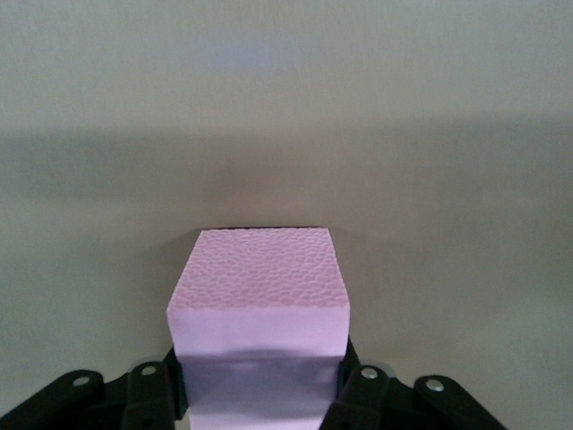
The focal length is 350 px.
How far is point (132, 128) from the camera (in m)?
0.146
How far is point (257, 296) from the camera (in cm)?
11.1
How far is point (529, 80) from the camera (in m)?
0.139
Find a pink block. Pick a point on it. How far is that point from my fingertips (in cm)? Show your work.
Where the fingertips would meet: at (267, 350), depth ≈ 16.4 cm
Pink block: at (260, 308), depth ≈ 10.6 cm
Forward = object depth − fingertip depth = 10.6 − 16.4 = -5.8 cm
Right of the fingertips ≈ 0.1 cm
Down from the fingertips ≈ -3.5 cm
Total distance = √(forward² + right² + down²) = √((-5.8)² + 0.1² + (-3.5)²) = 6.8 cm
